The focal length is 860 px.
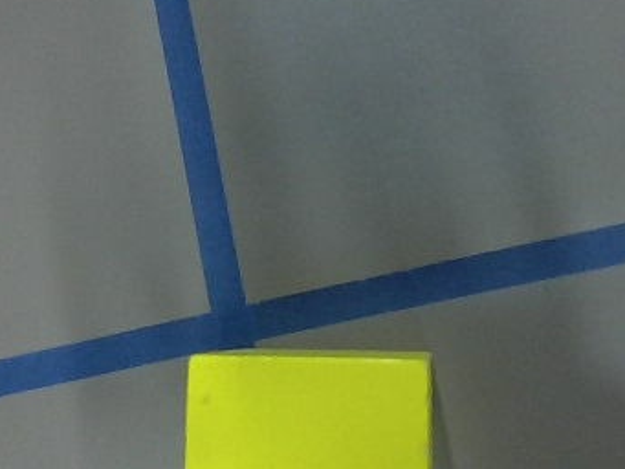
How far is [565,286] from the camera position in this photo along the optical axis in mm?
222

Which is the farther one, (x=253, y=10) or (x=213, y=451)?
(x=253, y=10)

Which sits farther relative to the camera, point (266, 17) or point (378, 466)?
point (266, 17)

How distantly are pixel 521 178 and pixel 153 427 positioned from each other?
12.1cm

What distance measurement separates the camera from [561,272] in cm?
22.4

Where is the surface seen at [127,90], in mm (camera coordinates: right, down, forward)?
(-53, -42, 247)

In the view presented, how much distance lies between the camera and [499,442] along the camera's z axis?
0.732 ft

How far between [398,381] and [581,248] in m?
0.072

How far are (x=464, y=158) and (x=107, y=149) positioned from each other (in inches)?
4.00

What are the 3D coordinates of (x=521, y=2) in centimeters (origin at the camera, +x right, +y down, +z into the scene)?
(5.6, -6.3, 22.9)

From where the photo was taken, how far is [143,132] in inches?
9.66

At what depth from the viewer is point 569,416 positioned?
0.220 metres

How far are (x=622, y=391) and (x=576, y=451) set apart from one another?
0.063 ft

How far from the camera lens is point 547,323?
8.76 inches

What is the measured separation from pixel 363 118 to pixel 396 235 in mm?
34

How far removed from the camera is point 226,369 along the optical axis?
0.616 ft

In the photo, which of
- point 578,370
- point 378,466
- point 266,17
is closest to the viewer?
point 378,466

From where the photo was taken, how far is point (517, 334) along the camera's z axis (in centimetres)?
22.3

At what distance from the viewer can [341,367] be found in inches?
7.22

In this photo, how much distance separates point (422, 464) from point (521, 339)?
0.057 meters

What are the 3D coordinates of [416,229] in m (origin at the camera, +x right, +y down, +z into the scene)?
(0.028, -0.001, 0.230)

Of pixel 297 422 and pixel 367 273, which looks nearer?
pixel 297 422

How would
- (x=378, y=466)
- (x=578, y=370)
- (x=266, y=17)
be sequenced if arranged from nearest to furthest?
(x=378, y=466) → (x=578, y=370) → (x=266, y=17)
